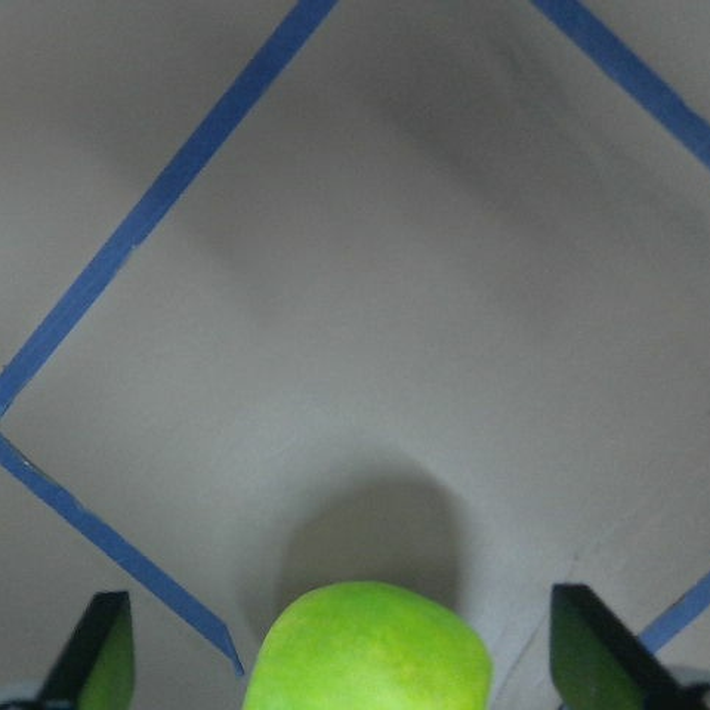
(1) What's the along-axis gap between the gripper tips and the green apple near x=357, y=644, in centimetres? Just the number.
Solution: 5.0
